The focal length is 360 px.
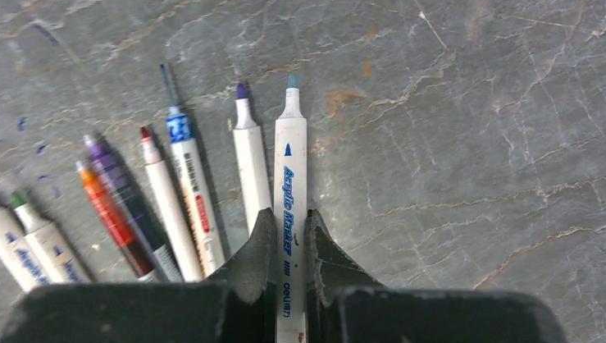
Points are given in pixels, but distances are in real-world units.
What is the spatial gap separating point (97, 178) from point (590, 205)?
0.852ft

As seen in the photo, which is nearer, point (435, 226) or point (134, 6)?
point (134, 6)

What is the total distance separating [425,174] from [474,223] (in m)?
0.041

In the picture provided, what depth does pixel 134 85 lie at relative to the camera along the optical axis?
0.162 m

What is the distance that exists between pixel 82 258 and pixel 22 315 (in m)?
0.170

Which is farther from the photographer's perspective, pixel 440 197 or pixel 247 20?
pixel 440 197

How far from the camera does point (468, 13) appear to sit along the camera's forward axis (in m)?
0.170

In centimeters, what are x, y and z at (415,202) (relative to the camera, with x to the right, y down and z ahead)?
(5.9, 1.6, 18.7)

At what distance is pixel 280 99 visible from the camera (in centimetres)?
17.0

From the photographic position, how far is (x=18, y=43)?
6.06 inches

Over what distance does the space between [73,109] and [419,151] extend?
16.8 cm

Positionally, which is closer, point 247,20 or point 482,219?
point 247,20

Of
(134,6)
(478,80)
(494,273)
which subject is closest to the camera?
(134,6)

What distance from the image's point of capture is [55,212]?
0.171 meters

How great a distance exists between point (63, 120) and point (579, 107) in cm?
25.5

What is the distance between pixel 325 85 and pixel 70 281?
0.515ft

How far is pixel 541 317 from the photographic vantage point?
3.4 cm

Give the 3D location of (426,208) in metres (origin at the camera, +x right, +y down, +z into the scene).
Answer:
(0.065, 0.019, 0.188)

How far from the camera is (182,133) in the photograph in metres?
0.159

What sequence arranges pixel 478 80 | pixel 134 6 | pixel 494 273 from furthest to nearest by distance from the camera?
pixel 494 273
pixel 478 80
pixel 134 6

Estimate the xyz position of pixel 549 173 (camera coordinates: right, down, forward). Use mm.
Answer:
(132, 1, 191)

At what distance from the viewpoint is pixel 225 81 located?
165 millimetres

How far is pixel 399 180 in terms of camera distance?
0.183 m
